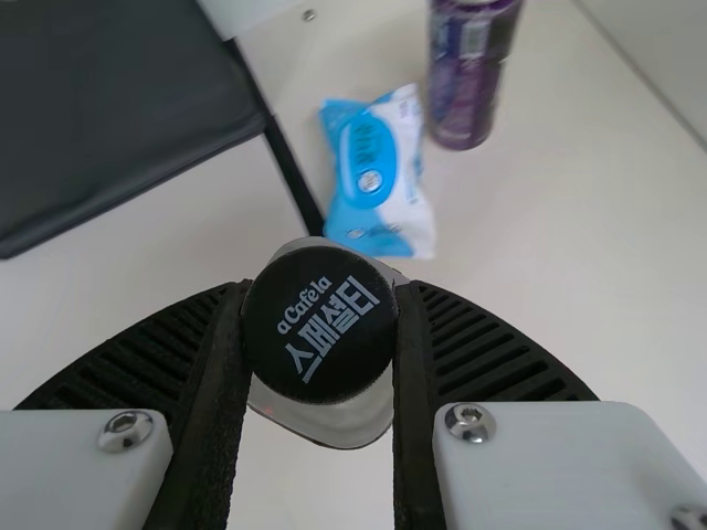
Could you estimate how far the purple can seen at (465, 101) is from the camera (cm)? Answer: ~31.4 cm
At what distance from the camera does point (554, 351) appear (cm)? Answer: ~31.9 cm
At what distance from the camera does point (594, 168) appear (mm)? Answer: ~356 mm
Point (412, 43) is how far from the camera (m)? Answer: ~0.422 m
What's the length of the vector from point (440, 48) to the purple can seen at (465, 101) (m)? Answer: ~0.048 m
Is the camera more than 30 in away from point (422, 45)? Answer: no
